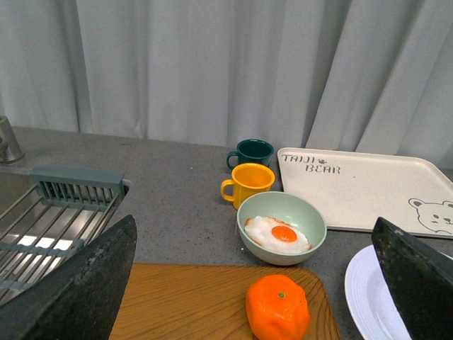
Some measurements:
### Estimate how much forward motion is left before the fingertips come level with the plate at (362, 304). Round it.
The along-axis distance from the fingertips to the plate at (362, 304) works out to 14 cm.

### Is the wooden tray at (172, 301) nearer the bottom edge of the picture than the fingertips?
Yes.

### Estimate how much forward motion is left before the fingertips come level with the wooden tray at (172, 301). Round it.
The along-axis distance from the fingertips to the wooden tray at (172, 301) works out to 15 cm.

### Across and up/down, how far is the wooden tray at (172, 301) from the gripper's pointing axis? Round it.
The alignment correction needed for the wooden tray at (172, 301) in gripper coordinates is 8 cm left and 25 cm down.

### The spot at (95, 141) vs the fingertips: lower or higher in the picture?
The spot at (95, 141) is higher in the picture.

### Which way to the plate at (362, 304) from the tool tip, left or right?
To bring the tool in line with the plate at (362, 304), nudge it right.

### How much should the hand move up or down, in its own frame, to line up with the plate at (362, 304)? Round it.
The gripper's vertical error to the plate at (362, 304), expressed in its own frame, is 25 cm down.

